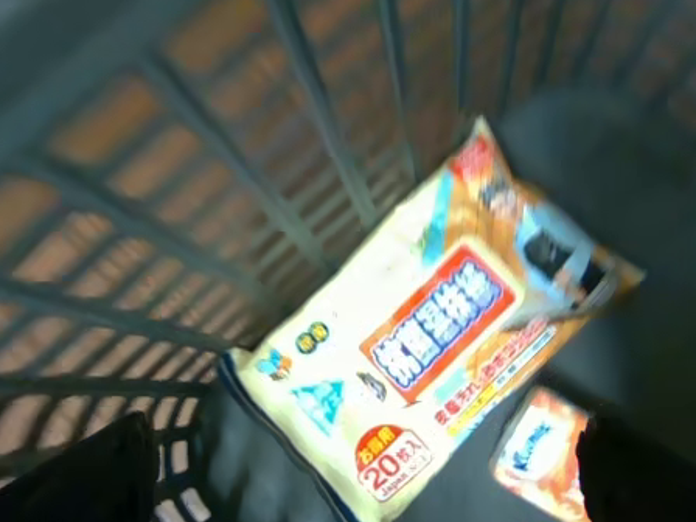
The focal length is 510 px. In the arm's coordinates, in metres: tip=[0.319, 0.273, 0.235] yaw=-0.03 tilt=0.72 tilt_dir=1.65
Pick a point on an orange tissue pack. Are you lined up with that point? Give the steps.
Orange tissue pack: pixel (546, 448)
Where the gripper would land if it went straight down: (390, 413)
Error right in the image ≈ 0.081 m
Error up in the image ≈ -0.017 m
Image right, in the arm's axes = (cos(yaw), sin(yaw)) = (cos(-0.03), sin(-0.03)) = (1.000, -0.030)
Image up, in the arm's axes = (-sin(yaw), cos(yaw)) = (0.030, 1.000)
Move = error right · image right + error up · image up = 0.081 · (1.000, -0.030) + (-0.017) · (0.030, 1.000) = (0.080, -0.019) m
New position = tip + move = (0.319, 0.273) + (0.080, -0.019) = (0.399, 0.254) m
Length of the move = √(0.080² + (-0.019)²) = 0.082 m
Lined up (within 0.02 m)? 0.082 ≥ 0.02, so no
